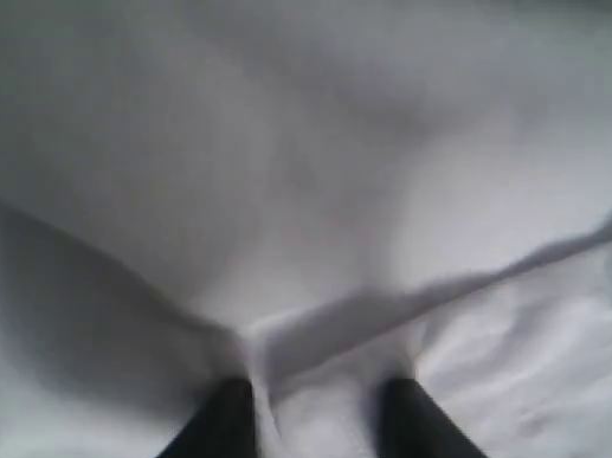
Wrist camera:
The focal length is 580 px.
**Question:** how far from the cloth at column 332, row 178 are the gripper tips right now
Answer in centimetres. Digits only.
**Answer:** 4.9

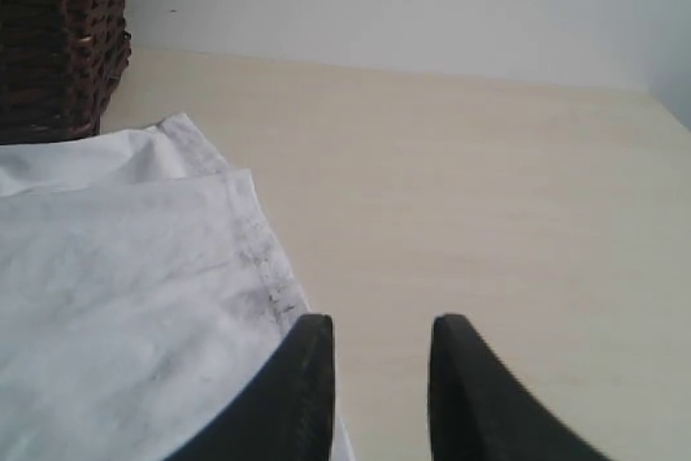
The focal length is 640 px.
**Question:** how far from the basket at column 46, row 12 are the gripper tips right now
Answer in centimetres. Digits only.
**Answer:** 38.9

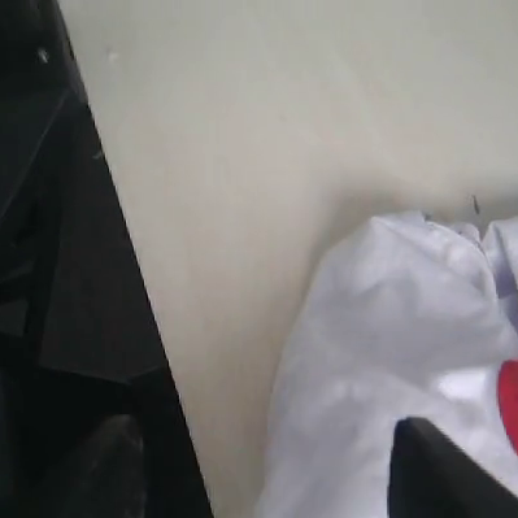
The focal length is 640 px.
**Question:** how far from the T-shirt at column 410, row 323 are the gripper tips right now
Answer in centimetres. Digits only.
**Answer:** 22.2

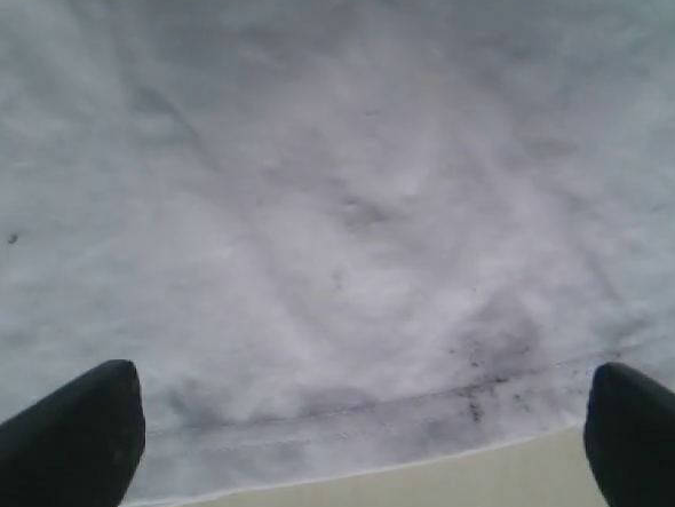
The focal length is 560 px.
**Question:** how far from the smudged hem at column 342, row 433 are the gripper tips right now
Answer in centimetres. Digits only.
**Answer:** 7.9

